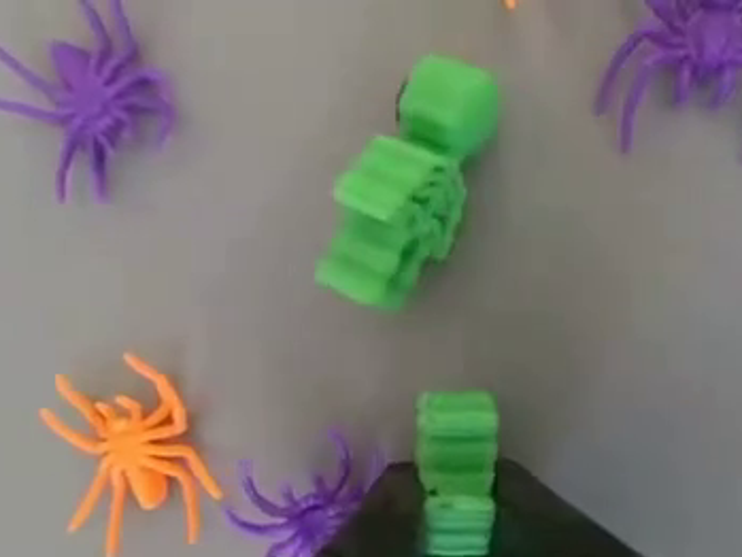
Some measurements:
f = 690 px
Imagine someone sliding the small green plastic block at pixel (449, 98) over to the purple spider trinket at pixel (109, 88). Right or left, in the image?
a. left b. right
Answer: a
In image coordinates, is the orange spider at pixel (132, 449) located right or left of the small green plastic block at pixel (449, 98)?
a. left b. right
Answer: a
Direction in the image for moving the orange spider to the purple spider trinket? Choose up or down.
a. up b. down
Answer: a
